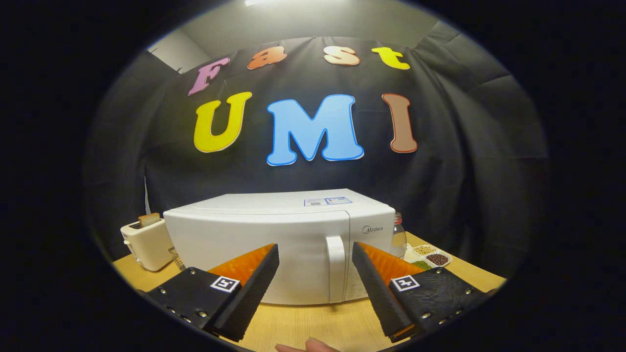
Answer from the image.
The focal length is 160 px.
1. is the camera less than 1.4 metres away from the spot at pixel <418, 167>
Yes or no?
yes
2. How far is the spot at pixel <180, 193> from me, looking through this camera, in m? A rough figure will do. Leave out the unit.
0.55
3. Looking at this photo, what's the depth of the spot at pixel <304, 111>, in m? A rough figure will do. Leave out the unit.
0.54
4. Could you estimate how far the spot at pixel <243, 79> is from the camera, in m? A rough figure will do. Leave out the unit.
0.55
